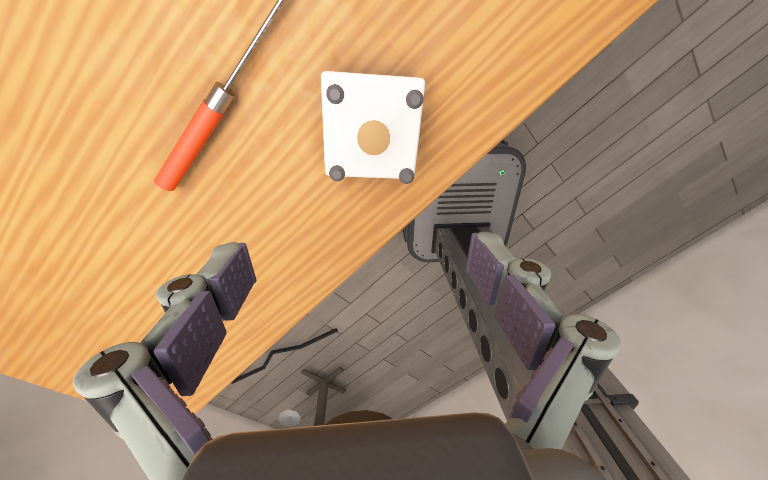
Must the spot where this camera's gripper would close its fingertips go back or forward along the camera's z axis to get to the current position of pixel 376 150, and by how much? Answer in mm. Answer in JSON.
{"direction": "forward", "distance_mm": 168}

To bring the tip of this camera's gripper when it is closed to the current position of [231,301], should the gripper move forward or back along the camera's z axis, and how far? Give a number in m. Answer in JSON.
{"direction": "back", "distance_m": 0.024}

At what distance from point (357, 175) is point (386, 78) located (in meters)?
0.117

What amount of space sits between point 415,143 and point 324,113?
116 mm

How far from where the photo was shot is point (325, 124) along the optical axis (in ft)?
1.104

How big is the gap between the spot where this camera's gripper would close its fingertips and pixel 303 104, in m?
0.349

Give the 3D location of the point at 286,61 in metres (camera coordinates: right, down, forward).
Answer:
(-0.131, -0.240, 0.377)

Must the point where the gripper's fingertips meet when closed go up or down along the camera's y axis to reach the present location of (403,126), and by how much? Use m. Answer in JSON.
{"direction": "up", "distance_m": 0.147}

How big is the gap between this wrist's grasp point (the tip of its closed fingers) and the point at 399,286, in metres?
1.423

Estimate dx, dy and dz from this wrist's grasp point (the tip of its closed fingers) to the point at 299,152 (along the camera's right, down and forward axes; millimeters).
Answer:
(-121, -144, 297)

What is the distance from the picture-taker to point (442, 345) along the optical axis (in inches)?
71.14

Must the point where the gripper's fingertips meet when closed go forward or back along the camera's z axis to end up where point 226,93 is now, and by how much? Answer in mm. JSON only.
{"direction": "forward", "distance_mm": 229}

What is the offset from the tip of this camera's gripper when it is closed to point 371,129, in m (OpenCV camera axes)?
(-0.003, -0.124, 0.156)

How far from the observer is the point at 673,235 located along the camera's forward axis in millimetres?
1496

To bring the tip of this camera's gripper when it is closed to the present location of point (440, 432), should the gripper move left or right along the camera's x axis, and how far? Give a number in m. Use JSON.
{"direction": "right", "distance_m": 0.016}

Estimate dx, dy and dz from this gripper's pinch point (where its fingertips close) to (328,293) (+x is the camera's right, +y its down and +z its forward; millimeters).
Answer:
(-104, 103, 442)

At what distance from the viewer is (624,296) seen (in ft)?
5.335

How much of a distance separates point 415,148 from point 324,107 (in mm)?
120

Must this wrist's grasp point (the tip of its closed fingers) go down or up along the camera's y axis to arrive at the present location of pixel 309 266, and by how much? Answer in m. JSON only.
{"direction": "down", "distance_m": 0.044}

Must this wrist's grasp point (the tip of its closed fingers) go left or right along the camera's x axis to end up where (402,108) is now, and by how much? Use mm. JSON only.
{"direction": "right", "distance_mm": 32}
